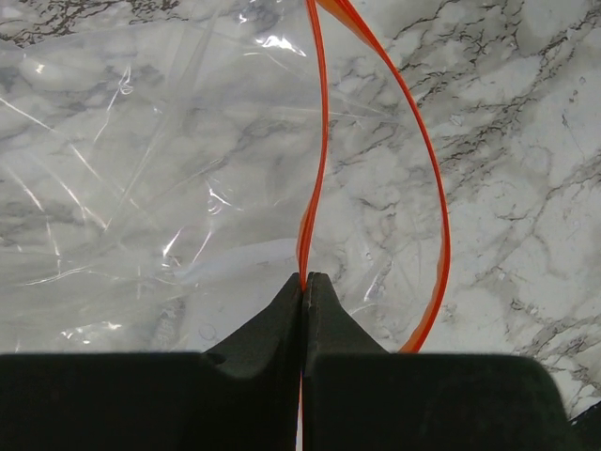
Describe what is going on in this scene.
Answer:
A dark two-fingered gripper is at the edge of a clear plastic bag with orange strips along its opening. One strip is at the fingertips, while the other curves away to the right so the bag's mouth looks open. The bag lies on a white and grey marble-patterned surface.
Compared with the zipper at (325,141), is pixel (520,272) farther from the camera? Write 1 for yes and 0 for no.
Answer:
1
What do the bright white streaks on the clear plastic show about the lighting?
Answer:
Light is reflecting off the shiny plastic.
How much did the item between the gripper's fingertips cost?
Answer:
The photo can't tell.
